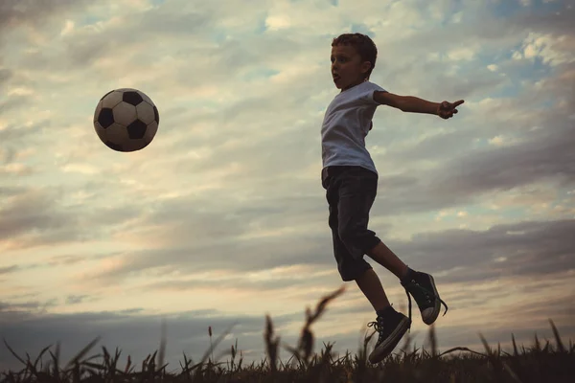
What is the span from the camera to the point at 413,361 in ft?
14.6

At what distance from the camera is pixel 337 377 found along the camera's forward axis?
2.88 metres

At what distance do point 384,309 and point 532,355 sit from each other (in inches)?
91.3

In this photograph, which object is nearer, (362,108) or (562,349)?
(562,349)

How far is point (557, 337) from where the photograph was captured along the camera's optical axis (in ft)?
8.67

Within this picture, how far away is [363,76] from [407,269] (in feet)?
7.32

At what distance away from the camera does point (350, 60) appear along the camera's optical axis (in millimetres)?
6367

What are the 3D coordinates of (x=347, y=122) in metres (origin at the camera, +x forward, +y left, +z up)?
(6.15, -0.64, 0.74)

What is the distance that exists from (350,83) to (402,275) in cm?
217

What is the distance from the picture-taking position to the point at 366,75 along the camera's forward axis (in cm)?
661

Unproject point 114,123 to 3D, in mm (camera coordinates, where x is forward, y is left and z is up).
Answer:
(7863, 2350, 918)

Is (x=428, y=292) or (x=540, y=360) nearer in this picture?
(x=540, y=360)

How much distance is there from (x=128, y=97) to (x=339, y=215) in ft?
12.6

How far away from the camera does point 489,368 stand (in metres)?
3.31

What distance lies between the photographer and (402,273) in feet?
18.9

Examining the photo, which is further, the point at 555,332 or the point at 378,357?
the point at 378,357

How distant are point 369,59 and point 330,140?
107cm

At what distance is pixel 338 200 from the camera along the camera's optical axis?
608cm

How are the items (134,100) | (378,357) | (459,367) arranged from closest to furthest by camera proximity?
(459,367) → (378,357) → (134,100)

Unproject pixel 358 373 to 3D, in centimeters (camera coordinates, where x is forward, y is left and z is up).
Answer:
(182, -22, -57)

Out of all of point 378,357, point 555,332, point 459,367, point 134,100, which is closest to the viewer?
point 555,332

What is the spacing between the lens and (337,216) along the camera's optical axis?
6.16 metres

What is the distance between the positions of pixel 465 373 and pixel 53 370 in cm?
269
